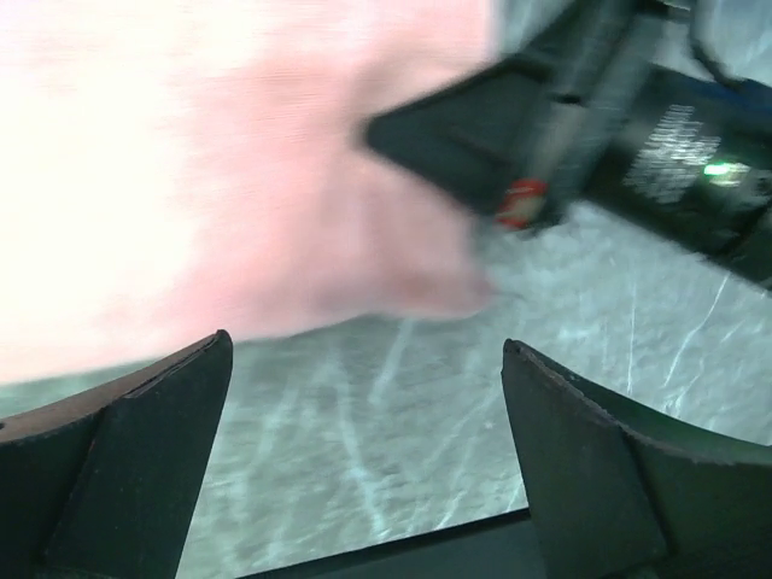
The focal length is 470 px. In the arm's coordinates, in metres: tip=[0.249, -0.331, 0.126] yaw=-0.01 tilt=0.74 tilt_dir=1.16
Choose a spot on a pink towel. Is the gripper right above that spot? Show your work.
Pink towel: pixel (191, 187)
Where the gripper would land: (304, 283)
Error right in the picture ≈ -0.054 m
Error up in the picture ≈ 0.050 m
Picture right, in the arm's axes = (cos(yaw), sin(yaw)) = (cos(-0.01), sin(-0.01)) = (1.000, -0.010)
Picture up, in the arm's axes = (-sin(yaw), cos(yaw)) = (0.010, 1.000)
Move = error right × picture right + error up × picture up = -0.054 × (1.000, -0.010) + 0.050 × (0.010, 1.000) = (-0.053, 0.051) m
New position = tip + move = (0.249, -0.331) + (-0.053, 0.051) = (0.196, -0.280) m
Distance to move = √((-0.053)² + 0.051²) = 0.074 m
Lined up (within 0.02 m)? 0.074 ≥ 0.02, so no
